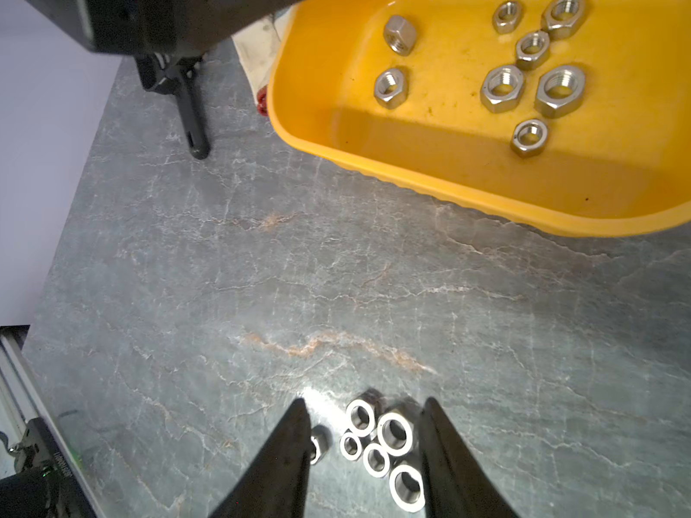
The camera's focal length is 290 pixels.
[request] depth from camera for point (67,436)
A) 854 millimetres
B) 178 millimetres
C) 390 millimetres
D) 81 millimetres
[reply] C
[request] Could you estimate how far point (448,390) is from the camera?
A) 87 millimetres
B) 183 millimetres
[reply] B
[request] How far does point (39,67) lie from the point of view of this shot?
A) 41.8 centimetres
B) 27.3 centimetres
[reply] A
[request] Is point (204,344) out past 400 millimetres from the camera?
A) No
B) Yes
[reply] A
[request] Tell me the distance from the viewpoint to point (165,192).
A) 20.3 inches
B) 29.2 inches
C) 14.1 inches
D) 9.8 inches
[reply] C
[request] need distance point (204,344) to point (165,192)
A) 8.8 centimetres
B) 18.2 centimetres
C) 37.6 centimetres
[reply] B
